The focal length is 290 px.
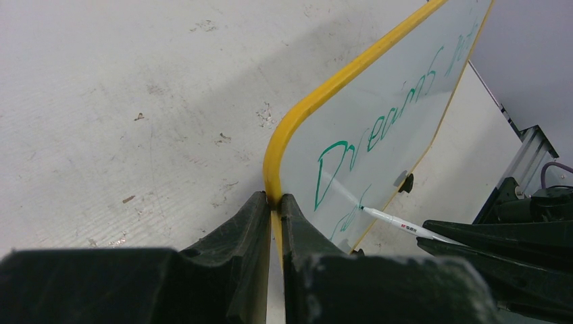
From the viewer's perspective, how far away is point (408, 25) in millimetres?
170

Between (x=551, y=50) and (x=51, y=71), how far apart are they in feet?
2.871

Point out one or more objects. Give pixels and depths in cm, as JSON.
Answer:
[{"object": "whiteboard", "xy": [378, 101], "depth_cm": 18.9}]

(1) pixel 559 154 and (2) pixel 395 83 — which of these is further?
(1) pixel 559 154

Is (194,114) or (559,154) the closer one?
(194,114)

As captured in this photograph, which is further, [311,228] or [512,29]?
[512,29]

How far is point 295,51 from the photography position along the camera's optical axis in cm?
44.3

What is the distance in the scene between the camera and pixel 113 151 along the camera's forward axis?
30.3 cm

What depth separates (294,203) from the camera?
0.125m

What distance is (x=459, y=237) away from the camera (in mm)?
267

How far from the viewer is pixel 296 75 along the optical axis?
1.413 ft

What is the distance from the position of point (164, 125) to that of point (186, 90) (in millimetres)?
53

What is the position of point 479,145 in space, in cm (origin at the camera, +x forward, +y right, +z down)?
(58.3, 39.2, -4.1)

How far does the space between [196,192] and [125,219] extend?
75 mm

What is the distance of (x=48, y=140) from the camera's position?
0.282 m

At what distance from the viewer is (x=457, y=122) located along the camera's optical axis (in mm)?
572

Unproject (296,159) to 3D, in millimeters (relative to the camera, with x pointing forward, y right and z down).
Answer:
(142, 6, -3)

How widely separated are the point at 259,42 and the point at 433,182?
364mm
